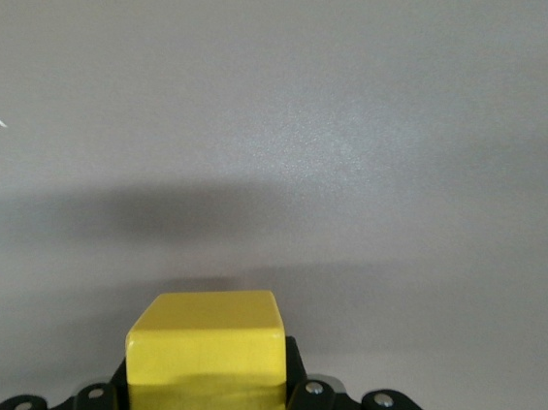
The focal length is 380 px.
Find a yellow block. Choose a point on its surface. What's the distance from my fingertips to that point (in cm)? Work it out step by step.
Where the fingertips would meet: at (215, 355), depth ~ 16.4 cm
Yellow block: at (206, 352), depth ~ 11.2 cm
Ahead = object depth - fingertip depth = 11.2 - 16.4 = -5.2 cm
Right of the fingertips ~ 0.1 cm
Down from the fingertips ~ -2.0 cm
Total distance = sqrt(ahead**2 + right**2 + down**2) = sqrt((-5.2)**2 + 0.1**2 + (-2.0)**2) = 5.6 cm
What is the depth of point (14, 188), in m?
0.20
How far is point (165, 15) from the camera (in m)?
0.20
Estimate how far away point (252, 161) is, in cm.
20.1
